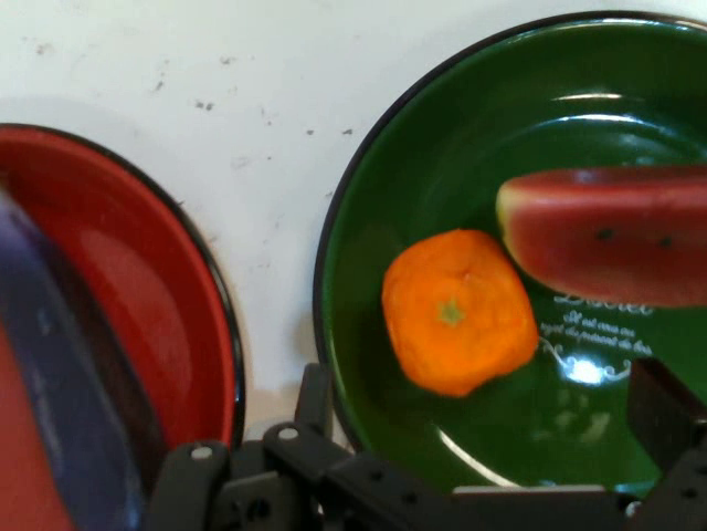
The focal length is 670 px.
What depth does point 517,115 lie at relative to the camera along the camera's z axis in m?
0.294

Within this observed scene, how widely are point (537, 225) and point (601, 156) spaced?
3.54 inches

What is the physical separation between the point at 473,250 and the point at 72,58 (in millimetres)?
232

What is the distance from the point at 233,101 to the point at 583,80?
0.161m

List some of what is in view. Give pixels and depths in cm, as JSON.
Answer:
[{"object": "orange", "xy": [460, 312], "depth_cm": 24.1}, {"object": "purple eggplant", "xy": [65, 387], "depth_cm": 27.7}]

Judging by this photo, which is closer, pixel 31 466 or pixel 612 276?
pixel 612 276

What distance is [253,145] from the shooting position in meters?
0.319

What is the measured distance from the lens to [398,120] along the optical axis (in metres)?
0.279

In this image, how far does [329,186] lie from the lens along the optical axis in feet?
1.017

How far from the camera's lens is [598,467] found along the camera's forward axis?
10.69 inches

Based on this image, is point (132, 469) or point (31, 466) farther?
point (31, 466)

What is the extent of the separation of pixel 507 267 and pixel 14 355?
0.208 metres

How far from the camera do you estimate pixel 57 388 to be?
0.277 m

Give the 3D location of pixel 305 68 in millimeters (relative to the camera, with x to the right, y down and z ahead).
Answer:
(-23, -94, 321)

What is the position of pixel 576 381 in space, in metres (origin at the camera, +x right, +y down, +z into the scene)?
(0.092, 0.048, 0.278)

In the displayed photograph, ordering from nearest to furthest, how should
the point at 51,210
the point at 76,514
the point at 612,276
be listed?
the point at 612,276 → the point at 76,514 → the point at 51,210

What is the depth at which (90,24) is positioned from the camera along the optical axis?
13.53 inches

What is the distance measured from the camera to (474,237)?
0.249m
